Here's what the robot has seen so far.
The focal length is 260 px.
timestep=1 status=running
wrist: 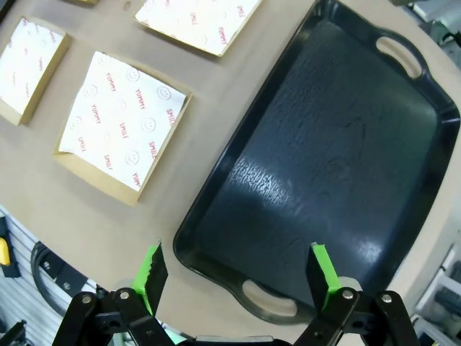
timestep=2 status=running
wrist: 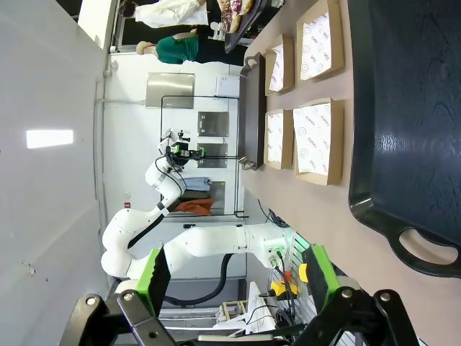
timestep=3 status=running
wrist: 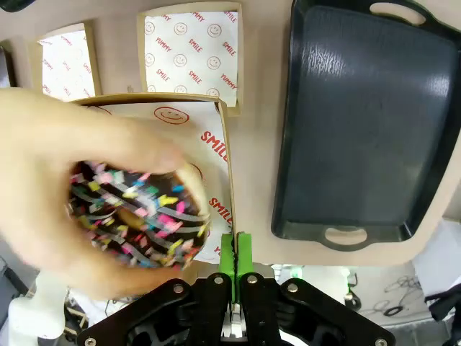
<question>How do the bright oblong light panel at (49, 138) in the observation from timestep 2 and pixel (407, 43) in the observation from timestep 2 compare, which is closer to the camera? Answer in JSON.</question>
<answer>{"value": "pixel (407, 43) in the observation from timestep 2"}</answer>
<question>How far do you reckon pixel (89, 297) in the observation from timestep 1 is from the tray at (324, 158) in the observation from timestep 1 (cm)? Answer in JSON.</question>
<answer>{"value_cm": 28.3}</answer>
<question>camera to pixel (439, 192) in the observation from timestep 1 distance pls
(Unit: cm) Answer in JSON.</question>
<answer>{"value_cm": 32.2}</answer>
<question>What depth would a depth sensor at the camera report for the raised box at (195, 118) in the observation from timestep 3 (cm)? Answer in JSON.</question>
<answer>{"value_cm": 12.3}</answer>
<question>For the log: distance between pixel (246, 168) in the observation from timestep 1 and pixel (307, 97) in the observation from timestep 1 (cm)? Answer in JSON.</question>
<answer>{"value_cm": 11.3}</answer>
